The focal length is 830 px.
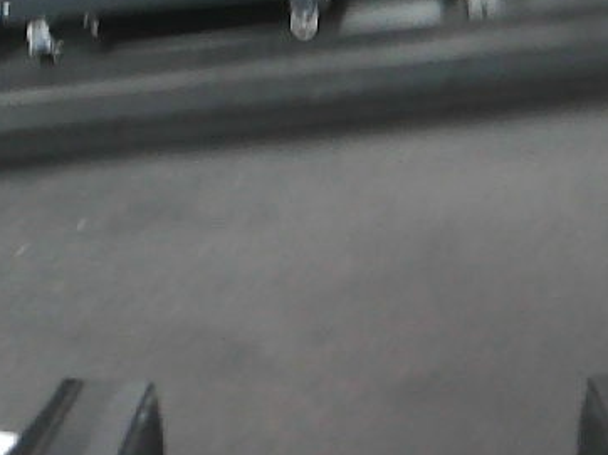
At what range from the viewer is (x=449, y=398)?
520 millimetres

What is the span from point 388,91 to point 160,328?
396 mm

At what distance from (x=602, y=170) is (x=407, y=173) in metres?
0.182

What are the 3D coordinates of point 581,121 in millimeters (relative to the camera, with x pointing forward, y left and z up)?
(846, -289, 110)

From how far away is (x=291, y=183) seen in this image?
828 mm

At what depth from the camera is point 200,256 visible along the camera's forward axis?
2.397 ft

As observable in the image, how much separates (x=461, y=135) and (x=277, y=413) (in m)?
0.436

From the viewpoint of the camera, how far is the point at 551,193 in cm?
72.2

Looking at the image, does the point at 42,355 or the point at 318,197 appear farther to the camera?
the point at 318,197

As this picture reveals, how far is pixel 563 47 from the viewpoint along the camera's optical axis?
86.8cm

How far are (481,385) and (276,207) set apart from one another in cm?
32.2

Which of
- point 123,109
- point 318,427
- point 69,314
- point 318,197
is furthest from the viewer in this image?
point 123,109

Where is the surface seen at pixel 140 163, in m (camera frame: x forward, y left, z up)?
(0.941, 0.182, 0.072)

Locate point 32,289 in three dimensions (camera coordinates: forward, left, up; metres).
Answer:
(0.736, 0.232, -0.053)

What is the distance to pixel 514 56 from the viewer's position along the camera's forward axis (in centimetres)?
87.8

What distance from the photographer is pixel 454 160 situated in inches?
32.13

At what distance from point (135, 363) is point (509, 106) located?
517mm

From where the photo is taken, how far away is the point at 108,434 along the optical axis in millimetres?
104

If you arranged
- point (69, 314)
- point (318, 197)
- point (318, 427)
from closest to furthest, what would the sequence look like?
point (318, 427), point (69, 314), point (318, 197)

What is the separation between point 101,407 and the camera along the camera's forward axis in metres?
0.109

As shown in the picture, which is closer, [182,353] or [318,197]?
[182,353]

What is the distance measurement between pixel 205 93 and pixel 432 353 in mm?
469

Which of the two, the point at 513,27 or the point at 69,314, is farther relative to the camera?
the point at 513,27
